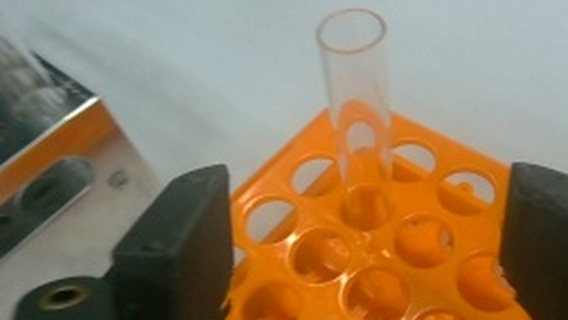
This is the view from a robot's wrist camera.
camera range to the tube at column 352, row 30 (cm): 10.7
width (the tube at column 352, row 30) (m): 0.015
